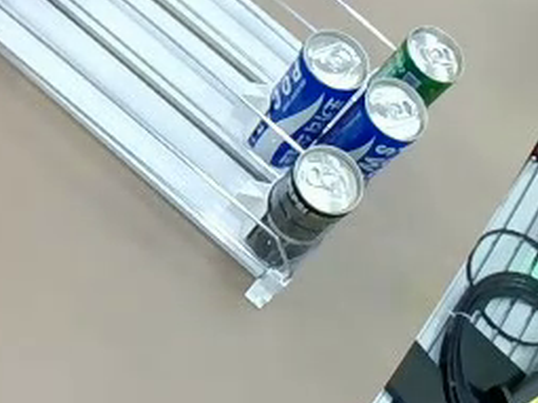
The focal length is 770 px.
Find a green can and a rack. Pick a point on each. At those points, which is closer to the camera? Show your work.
Green can: pixel (427, 60), depth ≈ 55.9 cm
Rack: pixel (100, 3), depth ≈ 65.6 cm
Compare the depths: 55.9 < 65.6
Closer to the camera: green can
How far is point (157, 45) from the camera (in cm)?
65.7
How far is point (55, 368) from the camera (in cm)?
55.0
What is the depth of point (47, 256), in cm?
57.5
